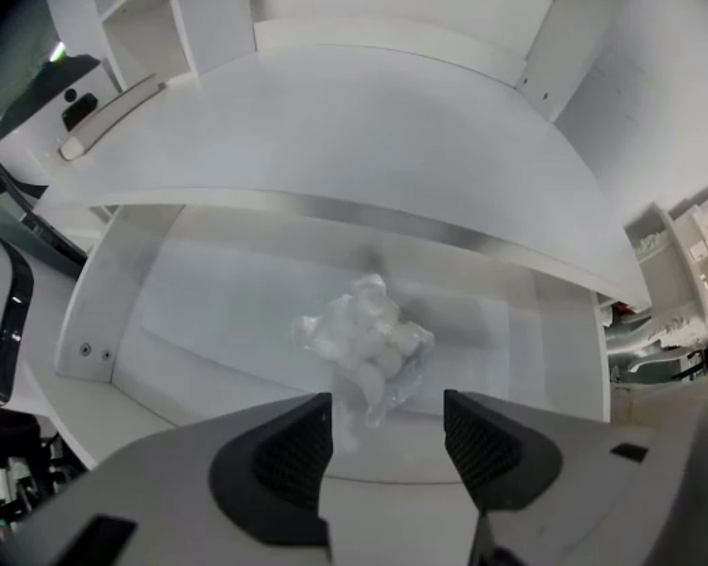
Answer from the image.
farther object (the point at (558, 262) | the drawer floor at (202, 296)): The drawer floor at (202, 296)
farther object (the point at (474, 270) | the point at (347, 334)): The point at (474, 270)
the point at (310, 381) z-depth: 0.167 m
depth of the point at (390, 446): 0.149 m
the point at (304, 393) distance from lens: 0.163 m
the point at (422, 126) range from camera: 0.142 m
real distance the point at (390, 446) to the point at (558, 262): 0.197 m
